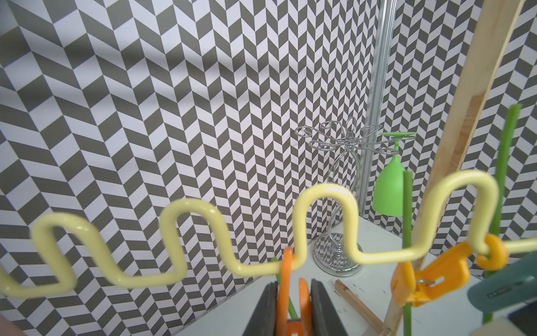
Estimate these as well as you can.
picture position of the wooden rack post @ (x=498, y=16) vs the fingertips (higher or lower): Higher.
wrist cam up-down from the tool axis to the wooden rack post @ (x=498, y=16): 135 mm up.
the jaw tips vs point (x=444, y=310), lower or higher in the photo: Higher.
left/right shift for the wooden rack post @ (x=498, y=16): 190 mm right.
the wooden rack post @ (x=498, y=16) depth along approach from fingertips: 148 mm.
